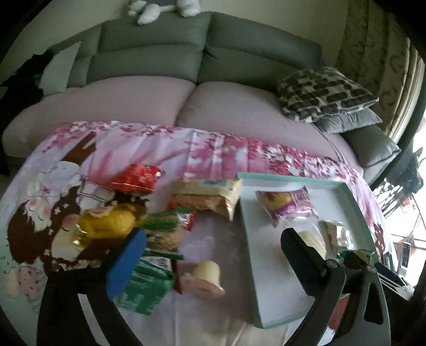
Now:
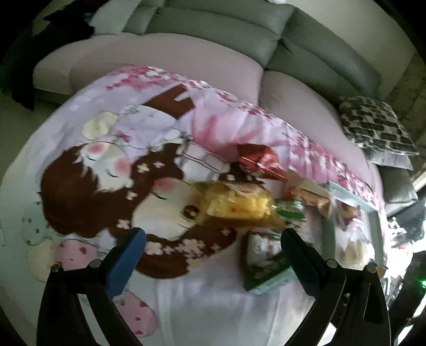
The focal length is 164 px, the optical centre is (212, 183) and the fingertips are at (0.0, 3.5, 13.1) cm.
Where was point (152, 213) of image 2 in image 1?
[61, 243]
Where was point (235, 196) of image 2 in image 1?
[93, 218]
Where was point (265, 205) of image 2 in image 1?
[133, 221]
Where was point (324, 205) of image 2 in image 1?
[218, 204]
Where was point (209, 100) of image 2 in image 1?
[110, 138]
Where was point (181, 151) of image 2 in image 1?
[80, 191]
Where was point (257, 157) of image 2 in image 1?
[123, 179]
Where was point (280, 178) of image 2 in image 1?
[151, 191]
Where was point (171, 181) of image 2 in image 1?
[72, 216]
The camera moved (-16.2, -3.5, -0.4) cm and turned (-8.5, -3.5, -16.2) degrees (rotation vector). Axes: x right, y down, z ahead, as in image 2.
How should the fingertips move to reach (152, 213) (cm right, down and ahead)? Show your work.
In image 1: (61, 243)
Lens distortion: too large to triangulate
Depth ~ 17.9 cm
Right of the camera ~ -7.0 cm
Down from the camera ~ 3.5 cm
Offset = (right, down, depth) - fingertips = (-7.0, 3.5, 17.9) - (0.0, 3.5, 13.1) = (-7.0, 0.0, 4.8) cm
Between the fingers? no
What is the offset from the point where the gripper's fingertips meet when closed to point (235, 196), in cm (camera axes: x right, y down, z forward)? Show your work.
In image 1: (93, 218)
Lens distortion: too large to triangulate
Depth ~ 17.1 cm
Right of the camera = (x - centre x) * depth / focal length = (235 - 212) * 17.1 / 164 = 2.4 cm
Down from the camera = (y - centre y) * depth / focal length = (196 - 183) * 17.1 / 164 = 1.4 cm
Offset = (right, down, depth) - fingertips = (2.4, 1.4, 17.1) - (0.0, 3.5, 13.1) = (2.4, -2.1, 4.0) cm
Between the fingers? no
